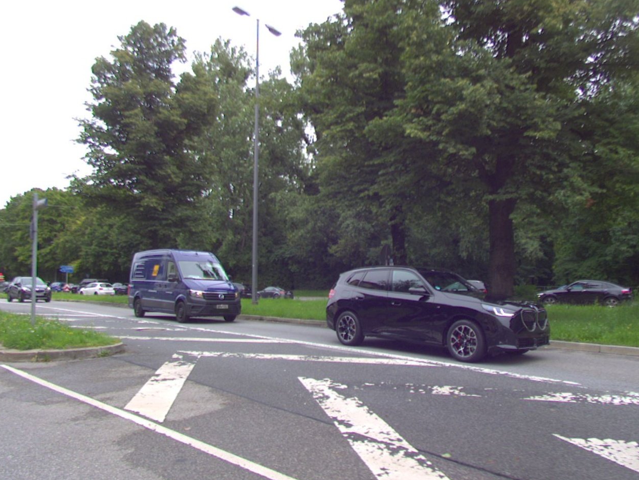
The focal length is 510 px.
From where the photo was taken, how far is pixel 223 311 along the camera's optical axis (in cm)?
1769

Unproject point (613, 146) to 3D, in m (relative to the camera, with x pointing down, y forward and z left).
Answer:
(-2.29, 12.73, -7.41)

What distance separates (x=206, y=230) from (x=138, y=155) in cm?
531

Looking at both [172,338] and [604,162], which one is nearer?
[172,338]

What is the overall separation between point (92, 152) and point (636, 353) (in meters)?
26.5

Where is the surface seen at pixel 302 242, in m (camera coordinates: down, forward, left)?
(0.22, 50.72, 1.68)

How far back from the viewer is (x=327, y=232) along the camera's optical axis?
51.5m

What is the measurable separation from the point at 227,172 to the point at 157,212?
86.8 ft

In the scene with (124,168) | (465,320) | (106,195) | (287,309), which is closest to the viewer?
(465,320)

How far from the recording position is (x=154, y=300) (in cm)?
1852

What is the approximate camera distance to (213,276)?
1905cm

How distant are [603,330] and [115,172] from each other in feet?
83.1

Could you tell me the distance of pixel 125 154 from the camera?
28.1 meters

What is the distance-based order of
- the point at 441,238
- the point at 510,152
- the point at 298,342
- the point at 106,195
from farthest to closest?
the point at 441,238 → the point at 106,195 → the point at 510,152 → the point at 298,342

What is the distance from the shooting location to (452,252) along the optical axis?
149 feet

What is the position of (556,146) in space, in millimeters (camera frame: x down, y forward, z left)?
(-2336, 13110, -6153)

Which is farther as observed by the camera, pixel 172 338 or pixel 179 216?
pixel 179 216

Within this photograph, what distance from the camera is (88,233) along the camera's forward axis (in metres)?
80.0

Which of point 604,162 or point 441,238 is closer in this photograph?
point 604,162

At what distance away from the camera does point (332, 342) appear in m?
10.9

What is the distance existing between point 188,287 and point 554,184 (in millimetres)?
12145

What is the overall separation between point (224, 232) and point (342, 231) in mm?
17582

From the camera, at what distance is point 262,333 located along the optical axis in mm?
13298
